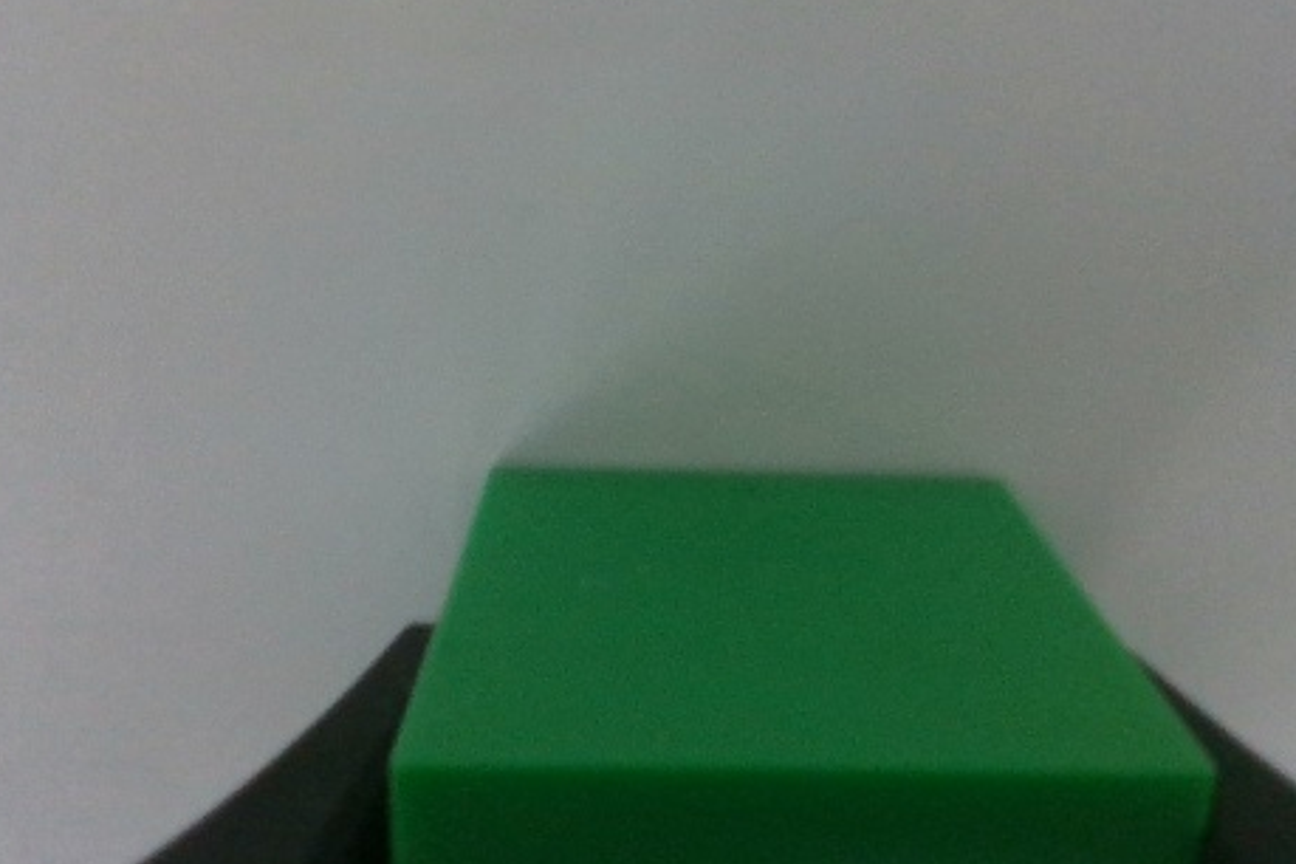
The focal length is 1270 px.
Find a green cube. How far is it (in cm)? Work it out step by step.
Pixel: (794, 676)
Edges: (419, 676), (1147, 676)
Size in pixels = 1147 − 419 = 728 px
Real size ≈ 5.4 cm
Depth = focal length × real size ÷ size in pixels = 1270 × 5.4 ÷ 728 = 9.4 cm
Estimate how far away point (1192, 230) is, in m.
0.118
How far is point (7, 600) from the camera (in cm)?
12.1
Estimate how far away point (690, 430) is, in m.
0.120
